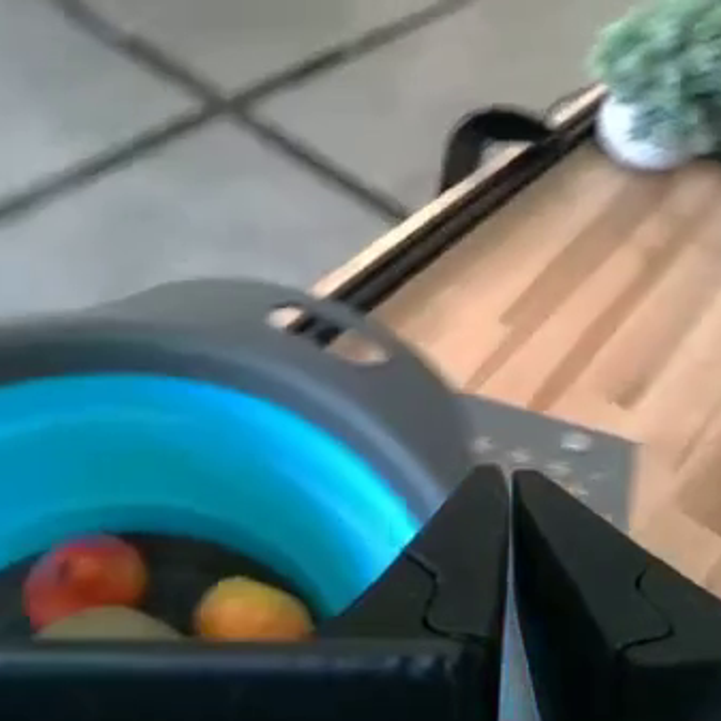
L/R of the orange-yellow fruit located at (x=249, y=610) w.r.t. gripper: left
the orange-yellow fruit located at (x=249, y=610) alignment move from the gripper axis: 6.4 centimeters left and 6.7 centimeters down
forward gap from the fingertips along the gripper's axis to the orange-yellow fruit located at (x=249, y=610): 6.2 centimeters
